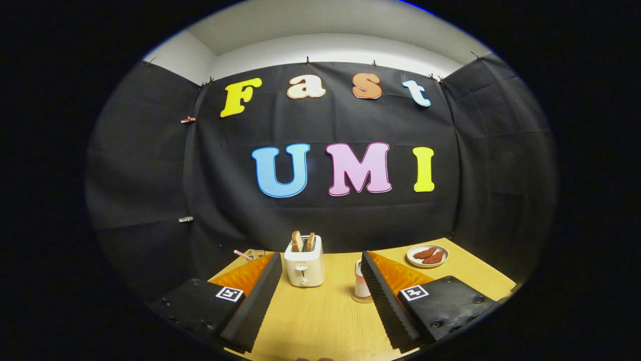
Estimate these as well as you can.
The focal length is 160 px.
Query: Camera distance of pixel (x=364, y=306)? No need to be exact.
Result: 34cm
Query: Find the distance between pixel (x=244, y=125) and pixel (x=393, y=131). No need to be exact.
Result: 89cm
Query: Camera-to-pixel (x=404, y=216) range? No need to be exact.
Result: 88cm
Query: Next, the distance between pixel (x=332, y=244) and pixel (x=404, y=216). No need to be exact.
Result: 46cm
